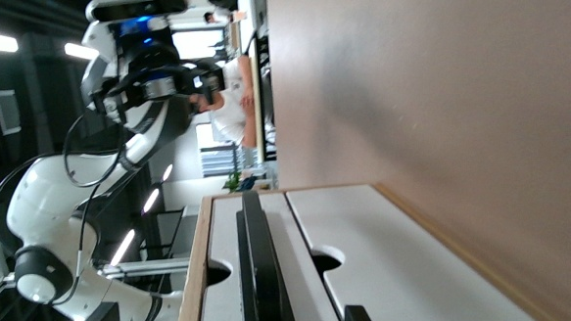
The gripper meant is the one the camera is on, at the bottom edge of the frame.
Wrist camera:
- What's the spacing between the jaw tips and the handle at (263, 281) in centimetres? Roughly is fine. Spell it out.
- Four centimetres.
